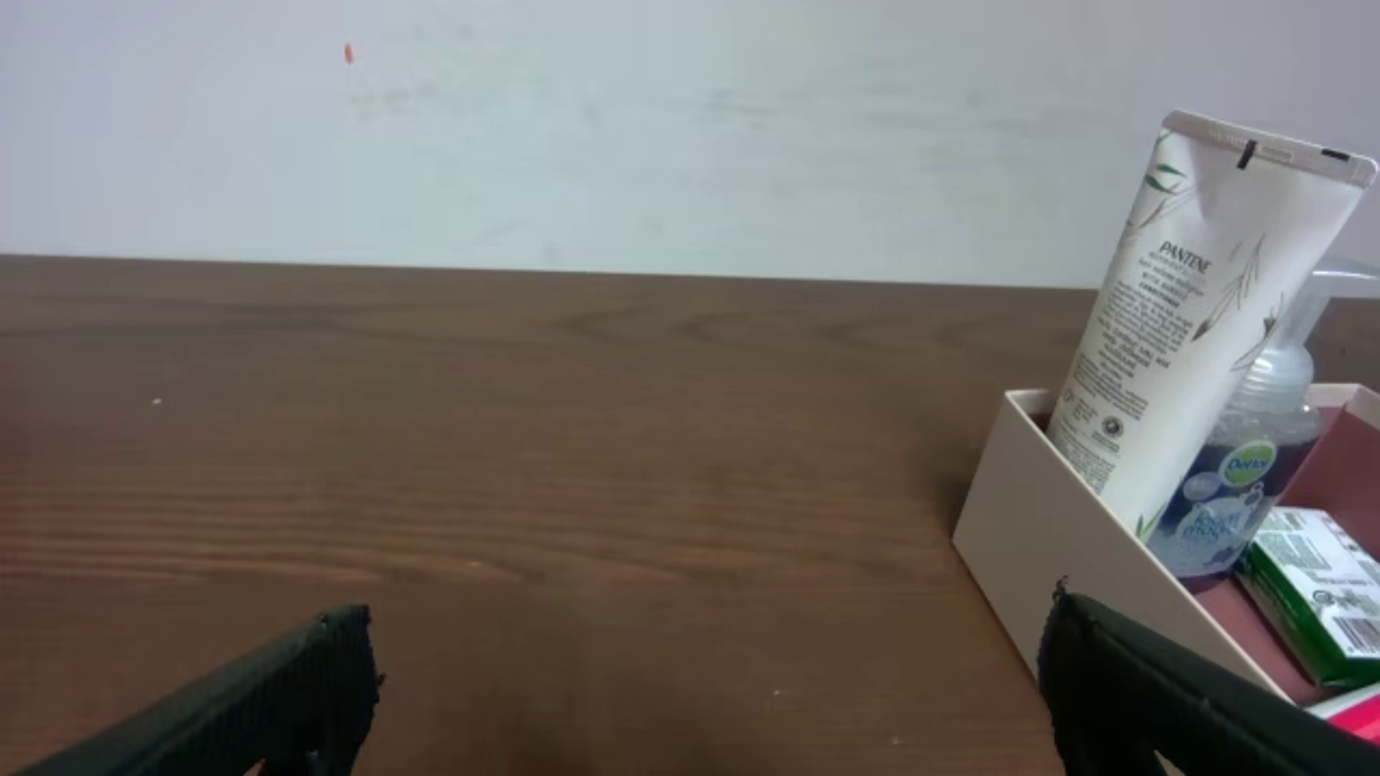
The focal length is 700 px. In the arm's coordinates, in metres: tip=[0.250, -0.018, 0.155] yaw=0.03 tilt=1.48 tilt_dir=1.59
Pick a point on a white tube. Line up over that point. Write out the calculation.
White tube: pixel (1247, 197)
Going straight down, the gripper lands: below the picture
Gap right in the picture ≈ 0.170 m
Gap up in the picture ≈ 0.150 m
Picture right, in the arm's axes = (cos(yaw), sin(yaw)) = (cos(0.03), sin(0.03)) = (1.000, 0.030)
Picture up, in the arm's axes = (-sin(yaw), cos(yaw)) = (-0.030, 1.000)
Move = gap right * picture right + gap up * picture up = 0.170 * (1.000, 0.030) + 0.150 * (-0.030, 1.000) = (0.166, 0.155) m
Goal = tip + move = (0.250, -0.018) + (0.166, 0.155) = (0.416, 0.137) m
Length of the move = sqrt(0.166^2 + 0.155^2) = 0.227 m
Lined up before the move (within 0.02 m)? 0.227 >= 0.02, so no
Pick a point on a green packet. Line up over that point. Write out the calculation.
Green packet: pixel (1305, 570)
Going straight down, the gripper lands: below the picture
Gap right in the picture ≈ 0.288 m
Gap up in the picture ≈ 0.159 m
Picture right, in the arm's axes = (cos(yaw), sin(yaw)) = (cos(0.03), sin(0.03)) = (1.000, 0.030)
Picture up, in the arm's axes = (-sin(yaw), cos(yaw)) = (-0.030, 1.000)
Move = gap right * picture right + gap up * picture up = 0.288 * (1.000, 0.030) + 0.159 * (-0.030, 1.000) = (0.283, 0.168) m
Goal = tip + move = (0.250, -0.018) + (0.283, 0.168) = (0.533, 0.150) m
Length of the move = sqrt(0.283^2 + 0.168^2) = 0.329 m
Lined up before the move (within 0.02 m)? 0.329 >= 0.02, so no
